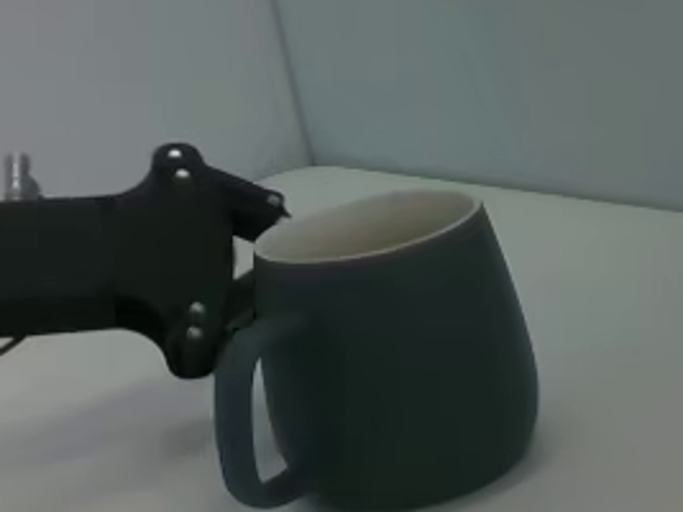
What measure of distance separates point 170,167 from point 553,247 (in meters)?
0.256

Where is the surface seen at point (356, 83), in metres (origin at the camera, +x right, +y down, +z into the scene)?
(0.009, -0.106, 0.947)

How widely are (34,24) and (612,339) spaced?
460 millimetres

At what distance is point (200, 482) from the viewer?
1.841ft

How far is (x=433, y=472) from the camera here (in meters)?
0.500

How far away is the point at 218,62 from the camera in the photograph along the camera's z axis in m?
0.989

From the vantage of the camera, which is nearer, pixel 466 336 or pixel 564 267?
pixel 466 336

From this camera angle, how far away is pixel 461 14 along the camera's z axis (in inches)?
32.73

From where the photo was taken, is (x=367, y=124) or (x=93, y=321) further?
(x=367, y=124)

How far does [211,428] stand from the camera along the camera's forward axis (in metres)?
0.608

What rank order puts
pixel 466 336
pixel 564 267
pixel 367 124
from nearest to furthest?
pixel 466 336 < pixel 564 267 < pixel 367 124

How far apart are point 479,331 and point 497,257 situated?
3.0 cm

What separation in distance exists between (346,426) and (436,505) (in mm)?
39

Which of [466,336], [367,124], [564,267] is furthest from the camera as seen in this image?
[367,124]

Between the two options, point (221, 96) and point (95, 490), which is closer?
point (95, 490)

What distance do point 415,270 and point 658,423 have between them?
0.348 ft

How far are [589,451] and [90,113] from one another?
0.514 m

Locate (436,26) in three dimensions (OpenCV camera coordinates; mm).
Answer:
(53, -128, 857)

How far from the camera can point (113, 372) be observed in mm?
697

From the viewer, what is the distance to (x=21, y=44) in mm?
920

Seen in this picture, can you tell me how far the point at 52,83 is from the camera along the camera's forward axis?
0.932 m

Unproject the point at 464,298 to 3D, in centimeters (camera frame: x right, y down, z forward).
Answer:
(3.9, 1.4, 49.6)

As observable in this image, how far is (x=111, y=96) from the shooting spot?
3.126 feet
